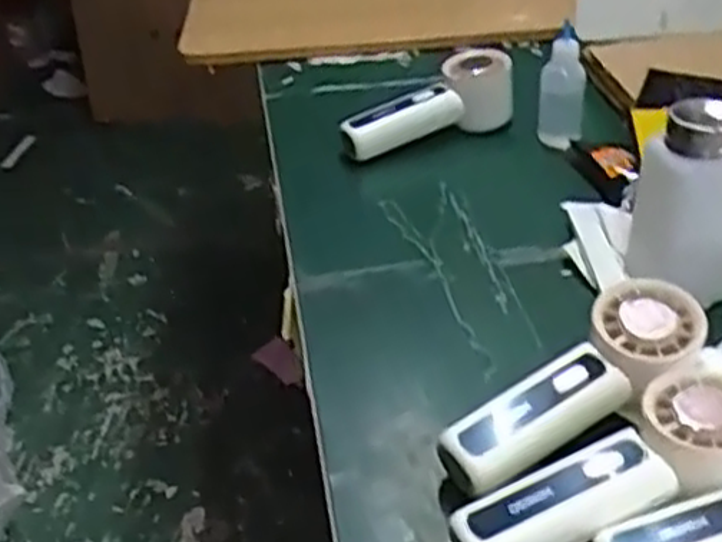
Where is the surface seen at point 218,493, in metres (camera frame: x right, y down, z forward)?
(-0.226, 0.353, 1.517)

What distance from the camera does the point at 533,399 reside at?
49.1cm

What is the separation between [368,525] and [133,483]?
1045mm

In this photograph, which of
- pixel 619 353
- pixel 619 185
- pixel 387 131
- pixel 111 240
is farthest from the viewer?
pixel 111 240

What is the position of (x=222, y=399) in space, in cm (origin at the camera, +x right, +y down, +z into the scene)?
(-22.7, 21.1, 157.1)

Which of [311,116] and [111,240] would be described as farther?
[111,240]

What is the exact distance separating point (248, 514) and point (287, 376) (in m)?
0.307

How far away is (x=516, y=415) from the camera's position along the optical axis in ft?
1.598

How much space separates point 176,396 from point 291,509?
27.9 cm

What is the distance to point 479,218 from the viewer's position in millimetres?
840

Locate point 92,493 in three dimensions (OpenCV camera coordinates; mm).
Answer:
(-402, 333, 1426)

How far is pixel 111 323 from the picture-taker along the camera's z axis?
1756 millimetres

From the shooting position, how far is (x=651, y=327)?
506 millimetres

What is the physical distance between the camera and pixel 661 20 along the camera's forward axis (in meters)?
0.948

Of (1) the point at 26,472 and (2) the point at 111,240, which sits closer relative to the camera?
(1) the point at 26,472

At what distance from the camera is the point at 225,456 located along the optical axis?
1.516 meters

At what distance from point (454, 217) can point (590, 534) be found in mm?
318

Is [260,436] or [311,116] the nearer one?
[311,116]

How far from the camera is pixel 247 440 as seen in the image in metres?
1.521

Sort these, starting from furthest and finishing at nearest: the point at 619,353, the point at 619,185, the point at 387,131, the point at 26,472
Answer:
the point at 26,472 > the point at 387,131 > the point at 619,185 > the point at 619,353

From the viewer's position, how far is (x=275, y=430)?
5.011ft

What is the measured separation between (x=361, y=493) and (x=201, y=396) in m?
1.141

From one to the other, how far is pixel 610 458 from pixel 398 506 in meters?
0.110
